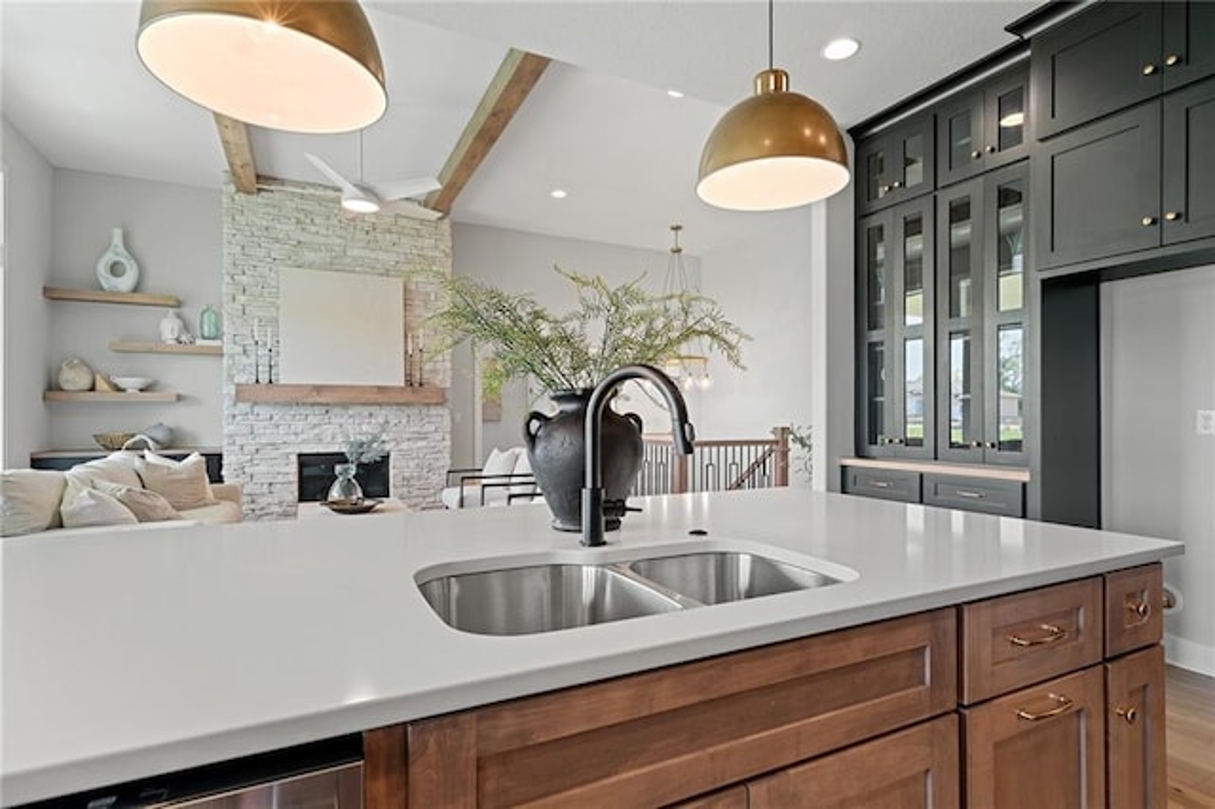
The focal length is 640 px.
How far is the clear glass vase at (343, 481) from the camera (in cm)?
439.8
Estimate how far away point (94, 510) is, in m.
3.211
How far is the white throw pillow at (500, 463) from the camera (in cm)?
581.6
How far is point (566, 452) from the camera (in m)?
1.478
